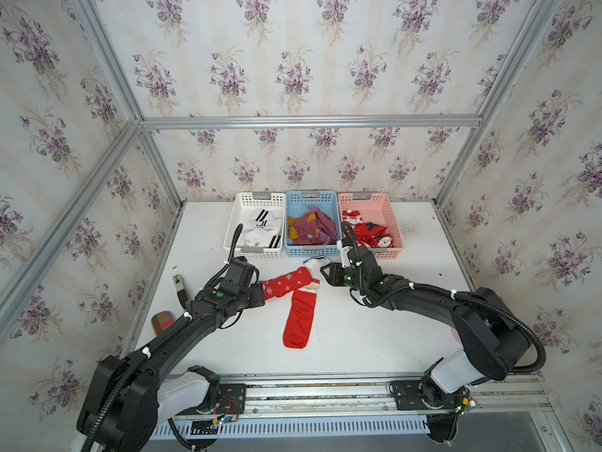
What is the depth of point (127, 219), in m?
0.921
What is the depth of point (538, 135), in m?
0.781
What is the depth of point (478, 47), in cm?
82.7
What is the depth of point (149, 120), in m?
0.945
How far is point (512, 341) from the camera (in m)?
0.464
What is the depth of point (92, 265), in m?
0.765
